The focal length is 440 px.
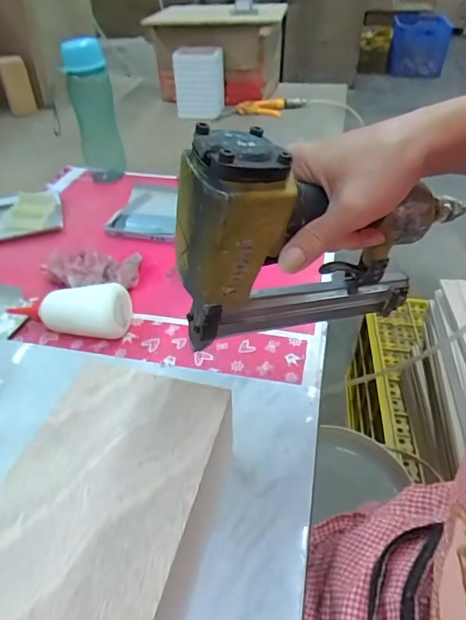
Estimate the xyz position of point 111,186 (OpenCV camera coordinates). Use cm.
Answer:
(-23.4, -23.9, 85.9)

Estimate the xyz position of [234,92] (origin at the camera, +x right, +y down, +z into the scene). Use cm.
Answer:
(0.4, -61.5, 125.4)

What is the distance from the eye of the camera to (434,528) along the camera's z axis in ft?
1.066

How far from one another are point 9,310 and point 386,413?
722 mm

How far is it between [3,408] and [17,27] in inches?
46.60

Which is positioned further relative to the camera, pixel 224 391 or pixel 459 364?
pixel 459 364

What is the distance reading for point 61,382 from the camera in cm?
46.1

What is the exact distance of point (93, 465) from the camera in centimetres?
29.5

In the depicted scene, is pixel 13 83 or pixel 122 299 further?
pixel 13 83

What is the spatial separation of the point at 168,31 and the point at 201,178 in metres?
1.148

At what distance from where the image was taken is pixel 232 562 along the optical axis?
0.333m

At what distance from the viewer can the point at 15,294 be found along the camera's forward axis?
1.921ft

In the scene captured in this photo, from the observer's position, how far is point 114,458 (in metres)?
0.298

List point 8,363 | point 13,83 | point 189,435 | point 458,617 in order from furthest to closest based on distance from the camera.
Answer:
point 13,83 → point 8,363 → point 189,435 → point 458,617

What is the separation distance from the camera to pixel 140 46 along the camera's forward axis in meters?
2.090

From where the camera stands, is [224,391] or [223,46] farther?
[223,46]

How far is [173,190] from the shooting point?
78.2cm

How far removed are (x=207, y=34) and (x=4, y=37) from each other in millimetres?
550

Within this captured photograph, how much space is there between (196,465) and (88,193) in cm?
68.7

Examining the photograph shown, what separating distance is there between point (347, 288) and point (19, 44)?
1.297 metres

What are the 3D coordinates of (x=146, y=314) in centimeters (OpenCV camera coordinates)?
(-11.1, 0.5, 56.9)

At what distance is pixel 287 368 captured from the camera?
49.1cm

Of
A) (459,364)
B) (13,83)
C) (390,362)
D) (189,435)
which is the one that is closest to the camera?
(189,435)
